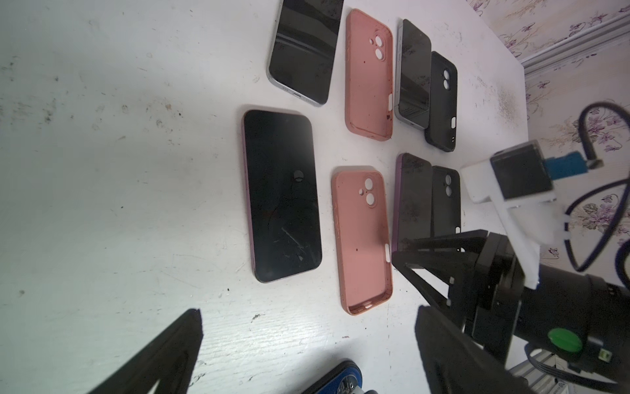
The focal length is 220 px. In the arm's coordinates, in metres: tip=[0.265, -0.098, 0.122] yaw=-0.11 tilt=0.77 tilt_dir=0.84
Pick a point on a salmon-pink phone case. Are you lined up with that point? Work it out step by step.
Salmon-pink phone case: at (362, 231)
Going straight down, the gripper lands at: (243, 272)
Error right in the picture ≈ 0.139 m
Error up in the picture ≈ 0.030 m
Picture right, in the arm's axes = (cos(yaw), sin(yaw)) = (cos(-0.11), sin(-0.11)) = (0.994, -0.110)
Picture up, in the arm's axes = (-sin(yaw), cos(yaw)) = (0.110, 0.994)
Move = error right × picture right + error up × picture up = 0.139 × (0.994, -0.110) + 0.030 × (0.110, 0.994) = (0.141, 0.015) m
New position = tip + move = (0.265, -0.098) + (0.141, 0.015) = (0.406, -0.083) m
Length of the move = √(0.141² + 0.015²) = 0.142 m
Lined up (within 0.02 m)? 0.142 ≥ 0.02, so no
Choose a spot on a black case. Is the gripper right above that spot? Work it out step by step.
Black case: at (440, 133)
Going straight down, the gripper lands at: (243, 272)
Error right in the picture ≈ 0.314 m
Error up in the picture ≈ 0.179 m
Picture right, in the arm's axes = (cos(yaw), sin(yaw)) = (cos(-0.11), sin(-0.11)) = (0.994, -0.110)
Picture up, in the arm's axes = (-sin(yaw), cos(yaw)) = (0.110, 0.994)
Move = error right × picture right + error up × picture up = 0.314 × (0.994, -0.110) + 0.179 × (0.110, 0.994) = (0.332, 0.143) m
New position = tip + move = (0.265, -0.098) + (0.332, 0.143) = (0.597, 0.045) m
Length of the move = √(0.332² + 0.143²) = 0.361 m
Lined up (within 0.02 m)? 0.361 ≥ 0.02, so no
